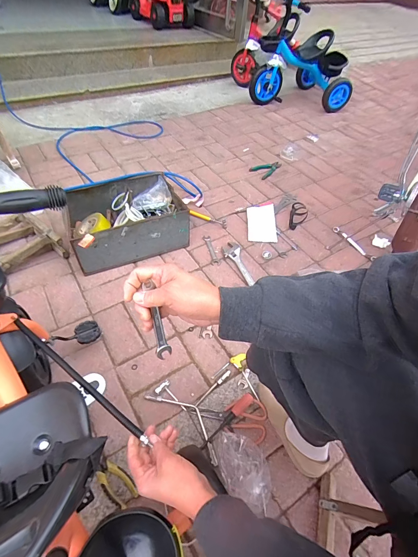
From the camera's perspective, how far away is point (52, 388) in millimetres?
467

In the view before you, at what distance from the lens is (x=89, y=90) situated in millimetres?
1761

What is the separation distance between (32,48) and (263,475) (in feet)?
7.517

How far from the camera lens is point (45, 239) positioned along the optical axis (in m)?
0.971

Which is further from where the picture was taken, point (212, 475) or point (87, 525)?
point (87, 525)

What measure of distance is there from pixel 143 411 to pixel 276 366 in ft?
1.461

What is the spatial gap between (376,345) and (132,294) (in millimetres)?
296

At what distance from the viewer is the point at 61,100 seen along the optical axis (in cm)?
169.2

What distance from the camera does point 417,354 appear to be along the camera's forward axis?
0.302 metres

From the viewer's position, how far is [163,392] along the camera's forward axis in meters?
0.774

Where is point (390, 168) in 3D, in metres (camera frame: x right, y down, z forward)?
(0.923, -0.558, 1.485)

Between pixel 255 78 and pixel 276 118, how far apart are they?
28.3cm

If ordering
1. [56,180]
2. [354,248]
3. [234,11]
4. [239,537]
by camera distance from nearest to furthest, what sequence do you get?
1. [239,537]
2. [354,248]
3. [56,180]
4. [234,11]

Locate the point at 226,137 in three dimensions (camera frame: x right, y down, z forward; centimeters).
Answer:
(9.6, -78.1, 161.9)

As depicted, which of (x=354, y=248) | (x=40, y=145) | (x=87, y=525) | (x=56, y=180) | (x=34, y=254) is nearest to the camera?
(x=87, y=525)

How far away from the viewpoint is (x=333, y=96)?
1863mm

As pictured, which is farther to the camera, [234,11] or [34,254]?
[234,11]

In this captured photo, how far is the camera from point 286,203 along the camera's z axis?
4.283 ft

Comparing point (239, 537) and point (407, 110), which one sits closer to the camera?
point (239, 537)

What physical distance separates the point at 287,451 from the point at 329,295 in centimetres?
51.9

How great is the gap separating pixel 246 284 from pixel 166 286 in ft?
2.298

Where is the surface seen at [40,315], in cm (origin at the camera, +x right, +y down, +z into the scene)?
(-51.1, 11.2, 88.3)

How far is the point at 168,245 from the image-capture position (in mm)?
1065
